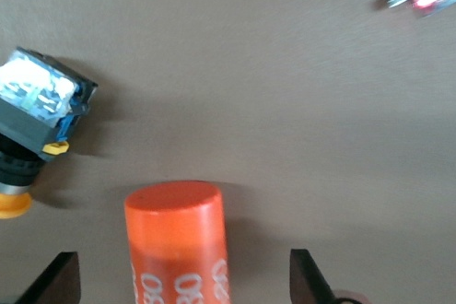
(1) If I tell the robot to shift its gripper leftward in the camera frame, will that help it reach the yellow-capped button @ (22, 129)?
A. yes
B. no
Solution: A.
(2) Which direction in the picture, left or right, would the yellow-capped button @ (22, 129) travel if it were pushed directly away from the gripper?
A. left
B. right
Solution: A.
